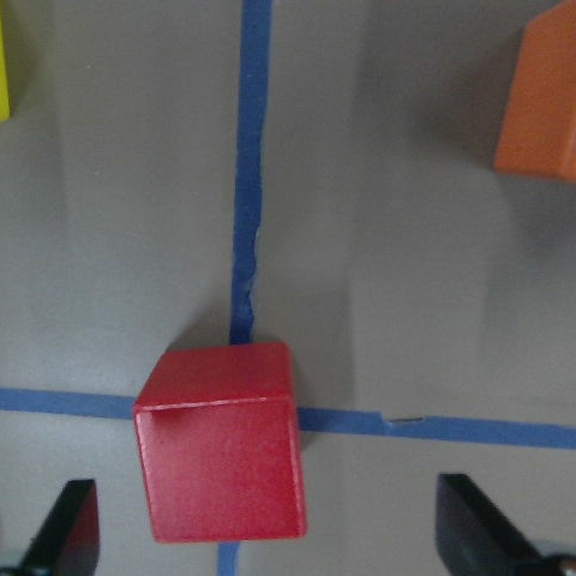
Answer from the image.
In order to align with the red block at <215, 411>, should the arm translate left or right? Left.
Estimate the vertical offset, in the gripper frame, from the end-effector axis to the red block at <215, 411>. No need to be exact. Up by 2 cm.
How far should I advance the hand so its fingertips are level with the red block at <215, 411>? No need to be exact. Roughly 1 cm.
